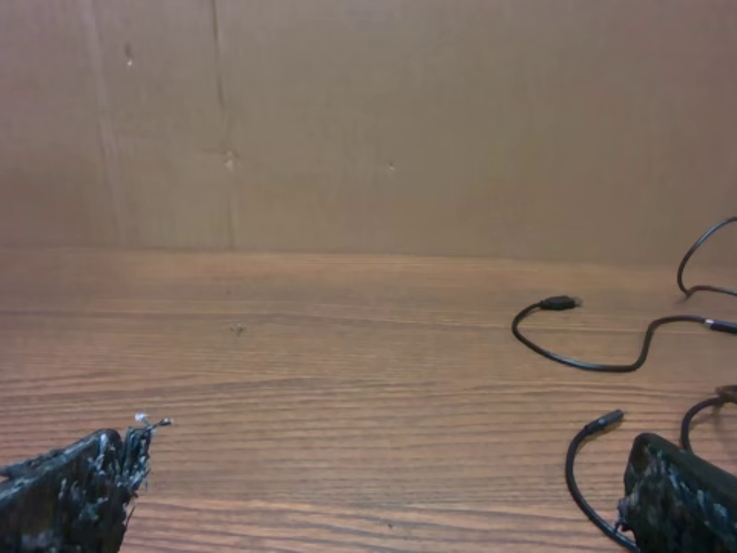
The straight-line distance between the brown cardboard wall at (361, 123) and the spot at pixel (419, 487) is 40.3 cm.
The depth of the brown cardboard wall at (361, 123) is 56.9 cm.
When the spot at pixel (17, 458) and the spot at pixel (140, 295) are compared by camera distance, the farther is the spot at pixel (140, 295).
Between the spot at pixel (419, 487) and the spot at pixel (442, 43), the nearer to the camera turns out to be the spot at pixel (419, 487).
The actual distance between the spot at pixel (442, 43) and the spot at pixel (189, 403) is close to 43.3 cm.
